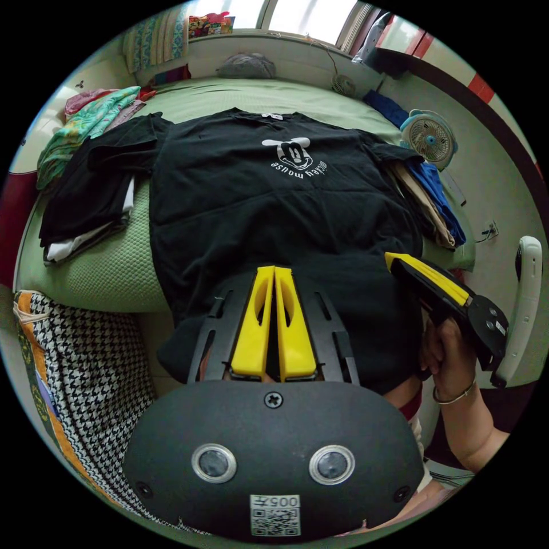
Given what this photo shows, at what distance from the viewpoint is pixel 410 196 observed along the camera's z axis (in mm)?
263

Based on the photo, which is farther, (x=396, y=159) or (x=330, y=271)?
(x=396, y=159)

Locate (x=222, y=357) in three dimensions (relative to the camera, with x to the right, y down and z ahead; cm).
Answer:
(-2.4, 3.5, 6.5)

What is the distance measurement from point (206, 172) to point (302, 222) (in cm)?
16.9

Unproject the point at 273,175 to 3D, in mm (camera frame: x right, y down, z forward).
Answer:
(-5, -160, 221)

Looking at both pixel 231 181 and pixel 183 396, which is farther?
pixel 231 181

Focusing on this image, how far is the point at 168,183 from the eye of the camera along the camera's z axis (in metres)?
0.184

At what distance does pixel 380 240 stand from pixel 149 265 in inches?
13.54

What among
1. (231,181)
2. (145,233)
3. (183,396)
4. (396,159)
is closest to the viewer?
(183,396)

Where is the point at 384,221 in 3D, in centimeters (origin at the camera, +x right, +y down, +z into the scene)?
(18.7, -10.0, 23.3)

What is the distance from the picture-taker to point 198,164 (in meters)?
0.201

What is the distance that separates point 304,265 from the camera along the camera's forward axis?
0.194 meters

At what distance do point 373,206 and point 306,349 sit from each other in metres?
0.274

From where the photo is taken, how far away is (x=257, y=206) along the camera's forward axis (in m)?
0.202

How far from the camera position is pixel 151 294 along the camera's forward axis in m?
0.183

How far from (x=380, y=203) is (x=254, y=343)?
307mm

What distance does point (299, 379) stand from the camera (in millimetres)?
62

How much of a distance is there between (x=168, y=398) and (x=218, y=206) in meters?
0.213

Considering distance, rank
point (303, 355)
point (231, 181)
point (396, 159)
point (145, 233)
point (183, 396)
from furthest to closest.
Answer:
point (396, 159) > point (231, 181) > point (145, 233) > point (303, 355) > point (183, 396)

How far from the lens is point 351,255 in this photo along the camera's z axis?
0.205 meters

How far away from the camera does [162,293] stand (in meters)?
0.184

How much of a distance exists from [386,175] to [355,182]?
12.4 centimetres

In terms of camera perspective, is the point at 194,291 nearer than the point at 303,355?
No
